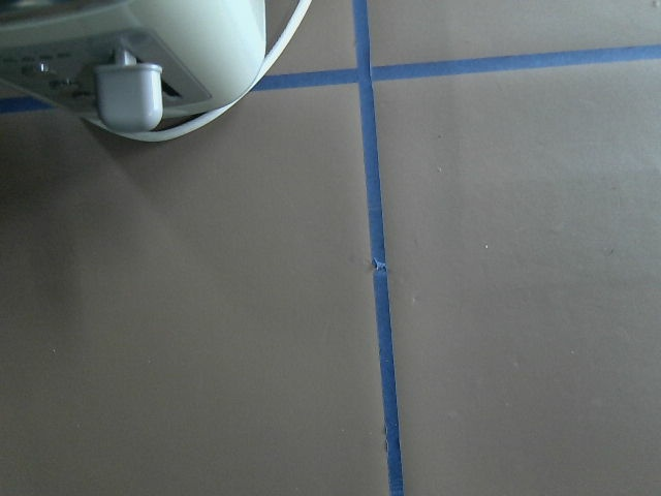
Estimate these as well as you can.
Work out how far the spot at pixel 440,448 is from the camera's viewpoint.
Answer:
0.337 m
Compared with the spot at pixel 212,106, is the spot at pixel 216,52 farther from the camera?
Answer:
No
Given 0.6 m, is the spot at pixel 391,271 nearer the camera than that?
Answer:
Yes
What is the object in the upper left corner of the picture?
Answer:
It is a white or cream toaster.
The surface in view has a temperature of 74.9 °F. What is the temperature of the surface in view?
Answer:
The temperature of the surface is 74.9 °F.
What's the distance from my viewpoint to the toaster at 133,42?
Answer:
0.187 m
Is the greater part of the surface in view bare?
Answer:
Yes, the greater part of the surface is bare.
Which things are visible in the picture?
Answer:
Toaster, white cord, blue tape lines, brownish-grey surface
